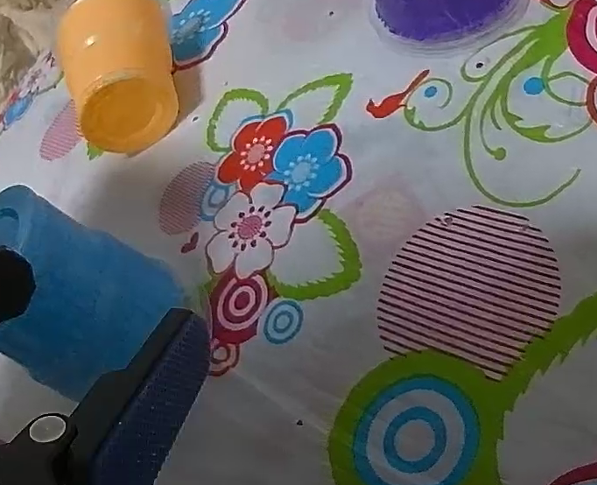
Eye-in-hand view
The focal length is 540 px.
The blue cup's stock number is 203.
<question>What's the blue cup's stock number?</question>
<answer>203</answer>
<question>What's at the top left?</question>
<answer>An orange cup</answer>
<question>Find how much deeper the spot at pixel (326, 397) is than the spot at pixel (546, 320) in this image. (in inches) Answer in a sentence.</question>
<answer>The front-to-back separation from the spot at pixel (546, 320) back to the spot at pixel (326, 397) is 1 in.</answer>
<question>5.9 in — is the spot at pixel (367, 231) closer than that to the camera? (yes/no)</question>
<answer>no</answer>
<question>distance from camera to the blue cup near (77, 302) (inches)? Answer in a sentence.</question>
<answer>The blue cup near (77, 302) sits 6 in from the camera.</answer>
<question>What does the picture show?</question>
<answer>Orange and blue cups and a purple item sit on a white cloth with a colourful floral pattern, with a dark gripper at the lower left.</answer>
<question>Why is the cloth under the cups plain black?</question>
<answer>It isn't; it's white with a colourful pattern.</answer>
